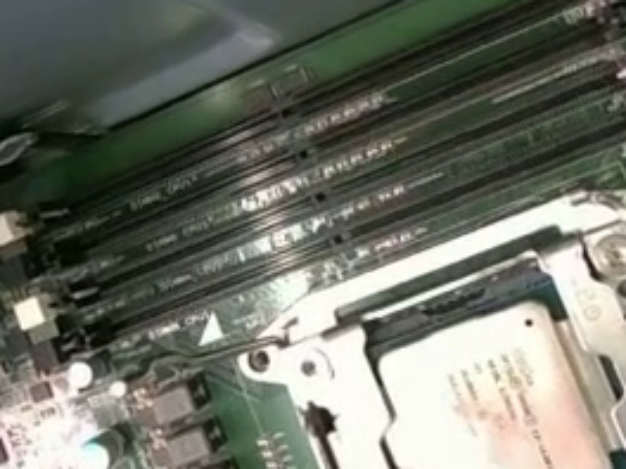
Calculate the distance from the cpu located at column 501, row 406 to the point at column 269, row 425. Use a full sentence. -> The estimated distance from the point at column 269, row 425 to the cpu located at column 501, row 406 is 5.4 cm.
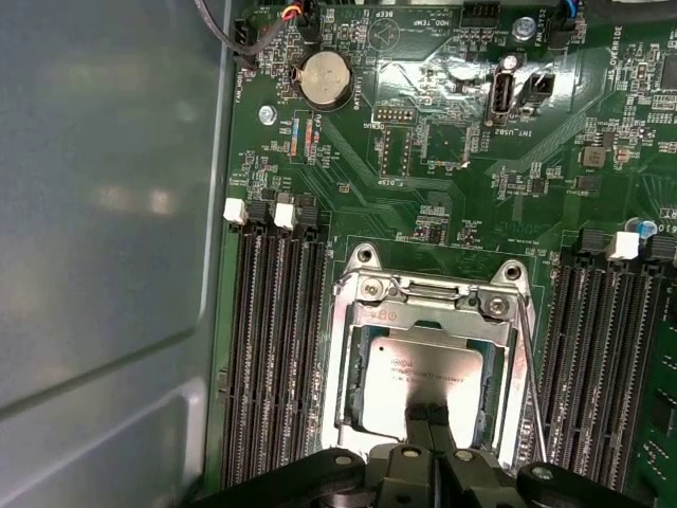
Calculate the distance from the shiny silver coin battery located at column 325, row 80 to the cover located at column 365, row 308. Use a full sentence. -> The estimated distance from the cover located at column 365, row 308 to the shiny silver coin battery located at column 325, row 80 is 8.8 cm.
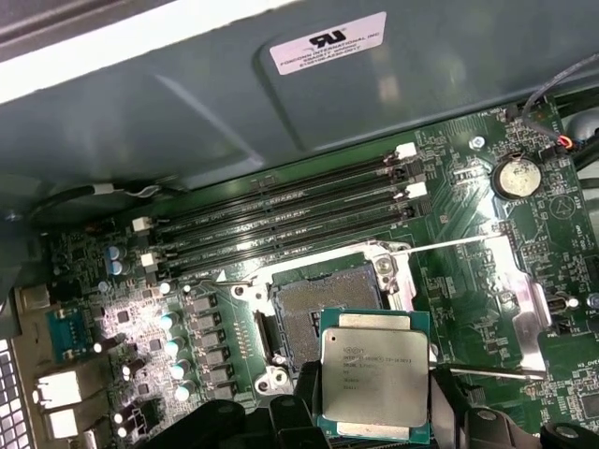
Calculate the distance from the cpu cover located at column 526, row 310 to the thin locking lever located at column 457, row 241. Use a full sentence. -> The estimated distance from the thin locking lever located at column 457, row 241 to the cpu cover located at column 526, row 310 is 5.7 cm.
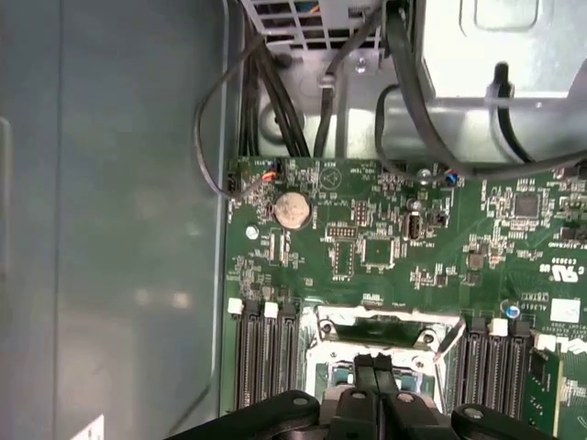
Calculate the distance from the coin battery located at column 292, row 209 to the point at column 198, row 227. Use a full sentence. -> The estimated distance from the point at column 198, row 227 to the coin battery located at column 292, row 209 is 5.1 cm.
